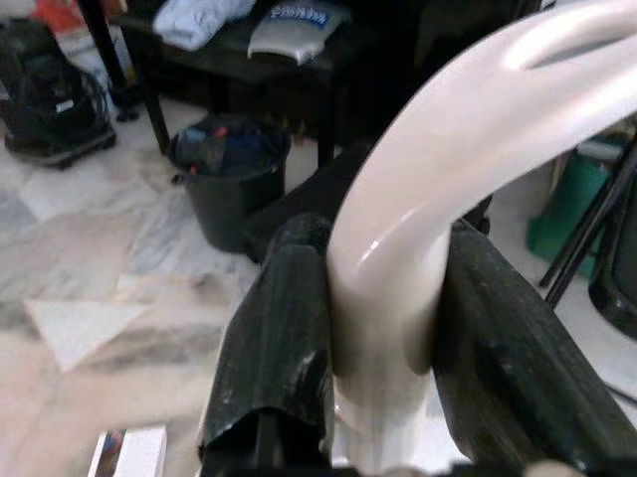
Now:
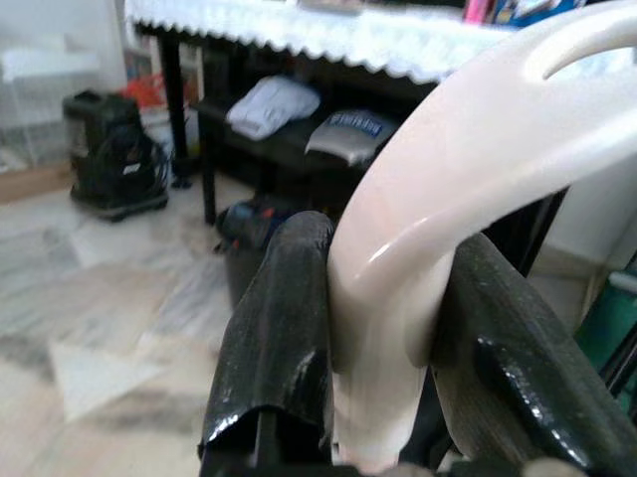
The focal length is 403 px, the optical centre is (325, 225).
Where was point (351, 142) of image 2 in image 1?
[297, 37]
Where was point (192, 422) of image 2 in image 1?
[186, 351]
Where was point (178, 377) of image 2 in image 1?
[164, 312]
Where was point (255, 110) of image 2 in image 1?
[183, 15]
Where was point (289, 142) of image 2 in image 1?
[230, 48]
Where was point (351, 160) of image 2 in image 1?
[300, 58]
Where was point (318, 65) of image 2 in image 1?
out of view
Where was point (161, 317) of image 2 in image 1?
[135, 258]
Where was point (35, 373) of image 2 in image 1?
[18, 333]
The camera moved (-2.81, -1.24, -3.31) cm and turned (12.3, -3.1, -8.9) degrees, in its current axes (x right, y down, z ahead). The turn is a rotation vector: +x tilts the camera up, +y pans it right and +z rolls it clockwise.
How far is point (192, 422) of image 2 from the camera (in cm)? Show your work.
Same point in image 1: (186, 351)
Lens distortion: small
With the camera's turn undone = (186, 351) rotated by (-12.3, 3.1, 8.9) degrees = (173, 426)
Disparity in x = 173 − 192 = -19 px
Pixels from centre = 173 − 325 = -152 px
Depth = (focal length × move right − pixels from centre × move ahead) / disparity = (403 × (-2.81) − (-152) × (-3.31)) / (-19) = (-1132.43 − 503.12) / (-19) = -1635.55 / (-19) = 86.1 cm
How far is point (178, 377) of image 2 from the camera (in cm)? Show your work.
Same point in image 1: (164, 312)
Lens distortion: small
With the camera's turn undone = (164, 312) rotated by (-12.3, 3.1, 8.9) degrees = (160, 379)
Disparity in x = 160 − 178 = -18 px
Pixels from centre = 160 − 325 = -165 px
Depth = (focal length × move right − pixels from centre × move ahead) / disparity = (403 × (-2.81) − (-165) × (-3.31)) / (-18) = (-1132.43 − 546.15) / (-18) = -1678.58 / (-18) = 93.3 cm
